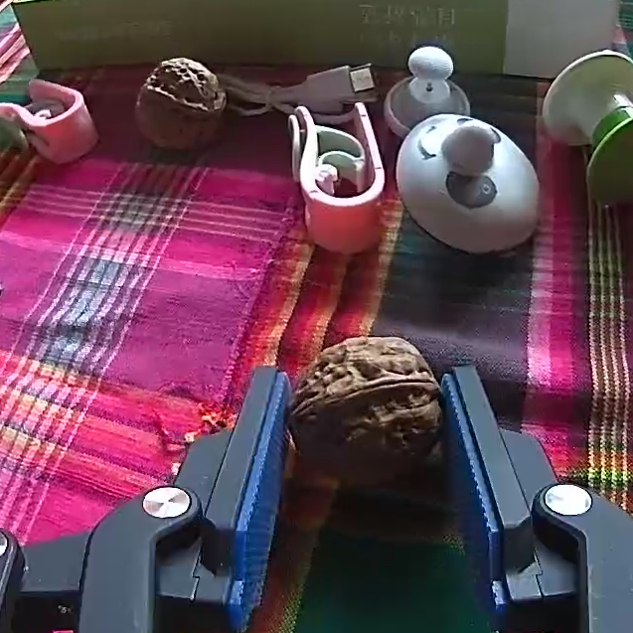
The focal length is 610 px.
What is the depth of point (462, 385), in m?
0.108
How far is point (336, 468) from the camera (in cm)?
10.7
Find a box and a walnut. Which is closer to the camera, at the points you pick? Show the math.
Box: at (314, 28), depth ≈ 20.5 cm
Walnut: at (369, 410), depth ≈ 10.4 cm
Depths: 10.4 < 20.5
Closer: walnut
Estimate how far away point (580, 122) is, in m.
0.166
